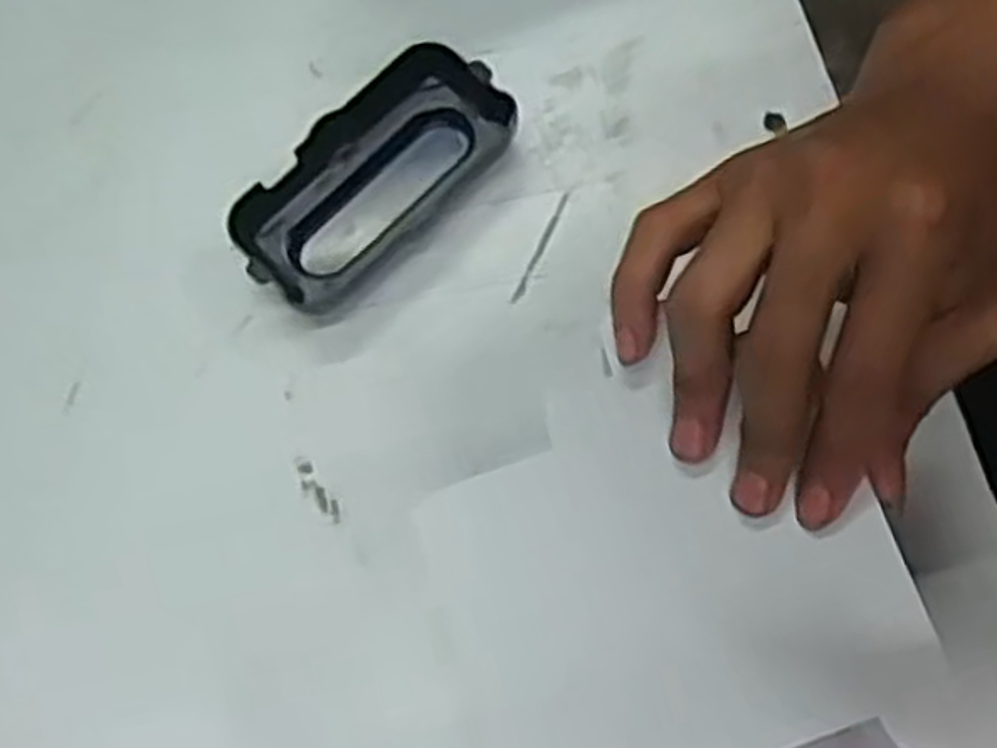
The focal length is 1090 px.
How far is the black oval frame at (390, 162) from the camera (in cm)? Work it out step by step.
Opposite edges: (256, 282), (487, 68)
Actual size ≈ 11.7 cm
Apparent size = √((487 − 256)² + (282 − 68)²) = 315 px
Depth = focal length × actual size ÷ apparent size = 1090 × 11.7 ÷ 315 = 40.5 cm
